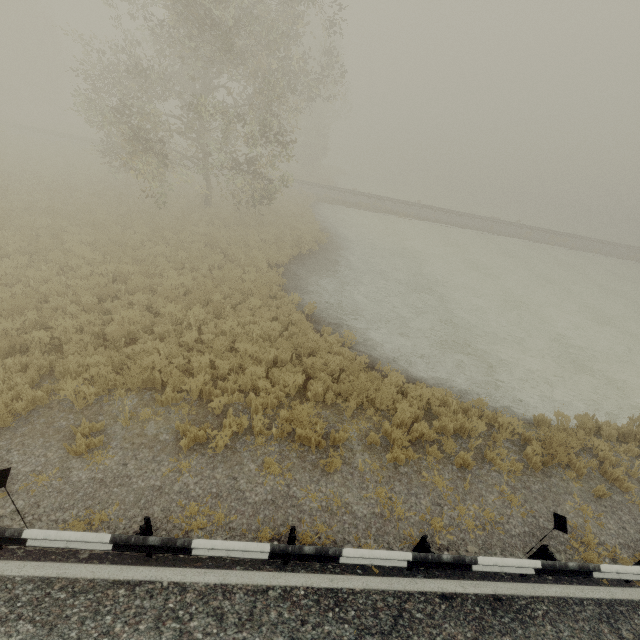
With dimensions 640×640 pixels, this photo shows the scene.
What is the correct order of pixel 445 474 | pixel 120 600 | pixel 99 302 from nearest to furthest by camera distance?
pixel 120 600 → pixel 445 474 → pixel 99 302

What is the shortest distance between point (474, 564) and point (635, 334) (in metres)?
19.9

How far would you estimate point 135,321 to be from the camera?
911cm

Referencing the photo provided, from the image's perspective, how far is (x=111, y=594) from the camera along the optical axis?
13.8 feet

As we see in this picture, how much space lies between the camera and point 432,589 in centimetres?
492

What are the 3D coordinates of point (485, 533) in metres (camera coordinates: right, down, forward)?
(3.09, 3.99, 5.98)

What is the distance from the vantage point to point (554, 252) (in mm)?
32875

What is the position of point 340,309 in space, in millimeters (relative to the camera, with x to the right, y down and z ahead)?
(838, -429, 13086)

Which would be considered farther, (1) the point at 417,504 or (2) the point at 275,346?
(2) the point at 275,346

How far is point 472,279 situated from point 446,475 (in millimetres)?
16004

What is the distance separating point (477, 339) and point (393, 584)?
420 inches

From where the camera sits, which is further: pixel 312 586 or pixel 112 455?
pixel 112 455

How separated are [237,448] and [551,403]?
10117mm

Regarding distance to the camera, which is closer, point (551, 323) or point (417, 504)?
point (417, 504)

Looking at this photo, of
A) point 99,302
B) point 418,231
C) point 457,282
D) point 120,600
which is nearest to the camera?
point 120,600

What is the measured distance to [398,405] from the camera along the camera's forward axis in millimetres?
7957

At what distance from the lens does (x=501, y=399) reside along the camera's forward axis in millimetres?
10062

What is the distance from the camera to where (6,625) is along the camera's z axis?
379cm

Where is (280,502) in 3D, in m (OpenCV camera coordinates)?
(-0.71, 3.29, 5.78)

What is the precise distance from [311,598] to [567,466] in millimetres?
6918

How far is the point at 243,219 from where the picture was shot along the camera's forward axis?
19641 millimetres

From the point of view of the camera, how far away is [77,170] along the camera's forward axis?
21906 millimetres
